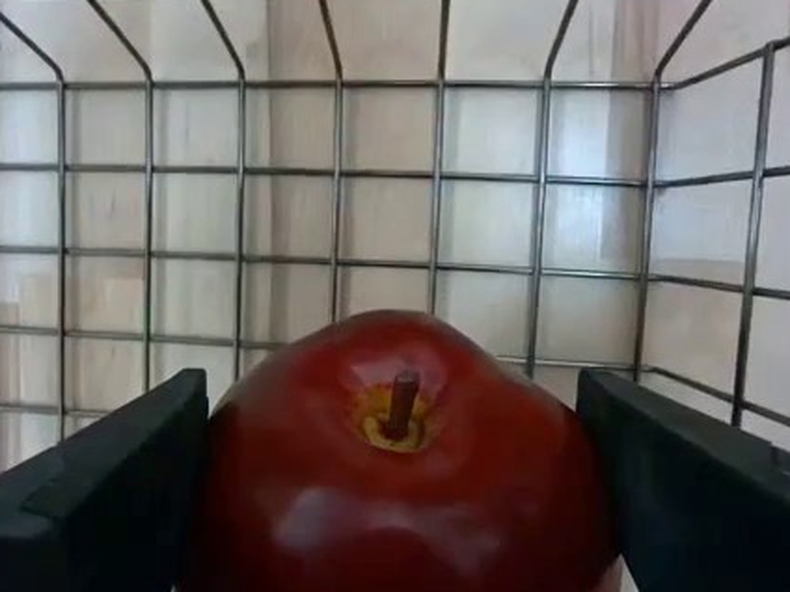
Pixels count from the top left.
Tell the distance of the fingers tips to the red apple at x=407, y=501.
Something like 3.2 cm.
